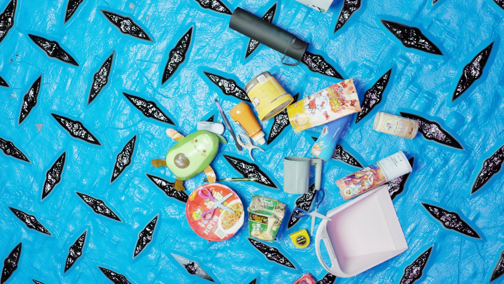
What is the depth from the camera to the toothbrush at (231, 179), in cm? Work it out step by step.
Opposite edges: (203, 180), (258, 179)
True size parallel to the image plane ≈ 18.1 cm
Size in the image = √((258 − 203)² + (180 − 179)²) = 55 px
Focal length ≈ 360 px
Depth = focal length × true size / size in the image = 360 × 18.1 / 55 = 118.5 cm
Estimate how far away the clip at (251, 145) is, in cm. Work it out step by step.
Opposite edges: (236, 135), (264, 151)
True size parallel to the image plane ≈ 10.3 cm
Size in the image = √((264 − 236)² + (151 − 135)²) = 32 px
Depth = focal length × true size / size in the image = 360 × 10.3 / 32 = 115.9 cm
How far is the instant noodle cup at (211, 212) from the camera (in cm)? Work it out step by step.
Opposite edges: (185, 212), (244, 212)
True size parallel to the image plane ≈ 19.2 cm
Size in the image = 244 − 185 = 59 px
Depth = focal length × true size / size in the image = 360 × 19.2 / 59 = 117.2 cm
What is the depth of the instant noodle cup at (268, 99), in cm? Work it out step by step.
Opposite edges: (254, 77), (279, 112)
True size parallel to the image plane ≈ 13.1 cm
Size in the image = √((279 − 254)² + (112 − 77)²) = 43 px
Depth = focal length × true size / size in the image = 360 × 13.1 / 43 = 109.7 cm
